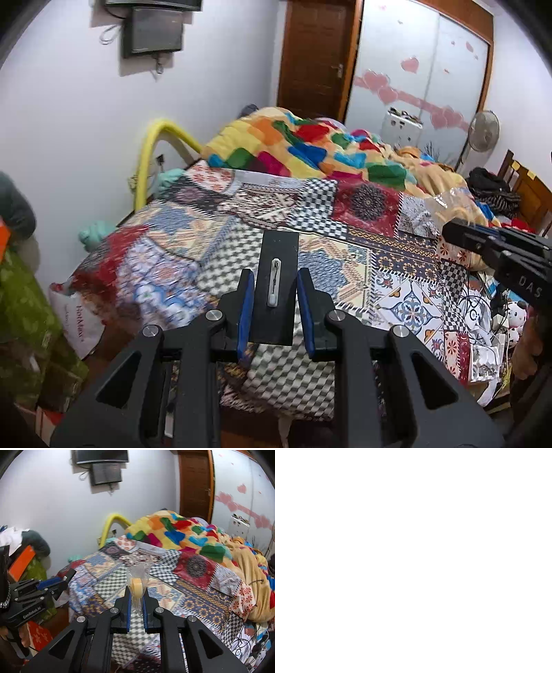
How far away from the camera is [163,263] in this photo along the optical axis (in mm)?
370

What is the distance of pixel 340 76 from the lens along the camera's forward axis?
82.40 inches

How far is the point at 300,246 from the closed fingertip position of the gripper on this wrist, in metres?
0.367

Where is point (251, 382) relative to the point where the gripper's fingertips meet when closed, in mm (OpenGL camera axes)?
(-44, -252, -167)

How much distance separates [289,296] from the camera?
11.4 cm

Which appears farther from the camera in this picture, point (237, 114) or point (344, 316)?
point (237, 114)

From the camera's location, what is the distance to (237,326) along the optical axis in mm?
75

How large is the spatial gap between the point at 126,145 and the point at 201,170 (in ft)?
2.026

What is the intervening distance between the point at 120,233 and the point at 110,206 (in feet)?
2.393

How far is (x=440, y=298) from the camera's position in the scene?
14.84 inches

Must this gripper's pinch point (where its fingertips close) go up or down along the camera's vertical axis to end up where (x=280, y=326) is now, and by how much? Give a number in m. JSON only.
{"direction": "down", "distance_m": 0.022}

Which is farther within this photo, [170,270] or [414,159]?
[414,159]

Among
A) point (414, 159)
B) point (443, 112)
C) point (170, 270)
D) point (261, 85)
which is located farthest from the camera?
point (261, 85)

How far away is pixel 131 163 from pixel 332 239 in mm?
1133

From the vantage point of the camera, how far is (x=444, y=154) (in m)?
1.703

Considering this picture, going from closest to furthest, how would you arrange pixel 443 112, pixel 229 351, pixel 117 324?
pixel 229 351 < pixel 117 324 < pixel 443 112

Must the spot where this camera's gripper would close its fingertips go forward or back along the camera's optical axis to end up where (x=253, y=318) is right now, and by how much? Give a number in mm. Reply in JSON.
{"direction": "back", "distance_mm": 22}

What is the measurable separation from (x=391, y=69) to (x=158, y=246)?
2.299 meters

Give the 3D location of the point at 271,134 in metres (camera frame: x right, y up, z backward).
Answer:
(-0.018, 0.346, -0.782)

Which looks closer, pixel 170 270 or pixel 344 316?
pixel 344 316

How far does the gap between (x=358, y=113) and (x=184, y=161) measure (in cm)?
170.7

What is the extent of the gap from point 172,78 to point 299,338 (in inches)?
57.56

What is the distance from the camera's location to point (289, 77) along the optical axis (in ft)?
7.610

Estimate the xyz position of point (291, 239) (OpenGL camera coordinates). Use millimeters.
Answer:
(10, -11, -139)

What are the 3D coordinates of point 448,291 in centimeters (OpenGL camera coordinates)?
(53.8, -21.6, -47.1)

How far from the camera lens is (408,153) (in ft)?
3.416

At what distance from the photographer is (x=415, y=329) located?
1.069ft
